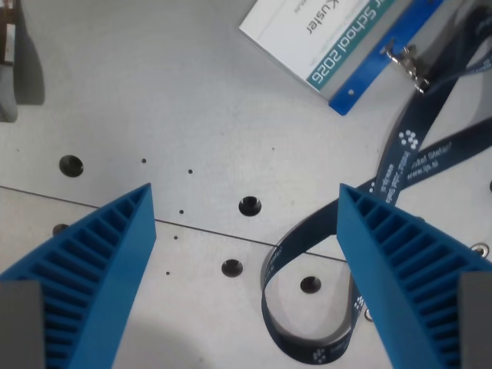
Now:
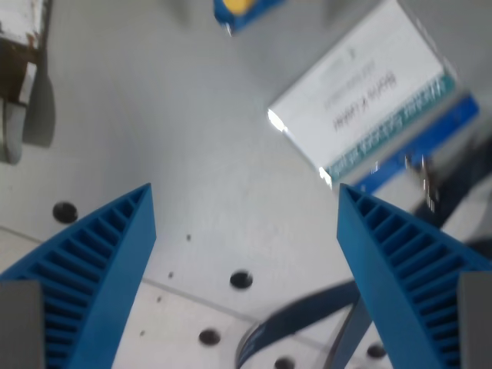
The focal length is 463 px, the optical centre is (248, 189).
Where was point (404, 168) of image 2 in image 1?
[388, 61]
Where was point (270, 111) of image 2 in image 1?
[241, 29]
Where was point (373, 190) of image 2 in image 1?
[361, 90]
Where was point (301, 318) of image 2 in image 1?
[315, 234]
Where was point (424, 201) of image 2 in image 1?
[416, 91]
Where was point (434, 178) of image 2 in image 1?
[421, 67]
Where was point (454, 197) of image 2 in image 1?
[444, 80]
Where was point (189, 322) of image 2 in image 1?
[209, 256]
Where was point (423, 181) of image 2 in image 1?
[410, 72]
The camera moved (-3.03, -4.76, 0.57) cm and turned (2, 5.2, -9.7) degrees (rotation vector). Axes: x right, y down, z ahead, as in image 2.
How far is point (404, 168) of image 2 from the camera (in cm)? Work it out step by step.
Same point in image 1: (388, 61)
Lens distortion: small
Corrected for the turn = (388, 61) rotated by (-2, -5.2, 9.7) degrees = (360, 102)
Shift in y = 102 - 168 = -66 px
Pixels from centre = 102 - 189 = -87 px
Depth = (focal length · move down - pixels from centre · move ahead) / shift = (463 · (-4.76) - (-87) · 0.57) / (-66) = (-2203.88 - (-49.59)) / (-66) = -2154.29 / (-66) = 32.6 cm
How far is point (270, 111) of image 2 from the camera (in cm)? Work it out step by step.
Same point in image 1: (241, 29)
Lens distortion: small
Corrected for the turn = (241, 29) rotated by (-2, -5.2, 9.7) degrees = (225, 44)
Shift in y = 44 - 111 = -67 px
Pixels from centre = 44 - 189 = -145 px
Depth = (focal length · move down - pixels from centre · move ahead) / shift = (463 · (-4.76) - (-145) · 0.57) / (-67) = (-2203.88 - (-82.65)) / (-67) = -2121.23 / (-67) = 31.7 cm
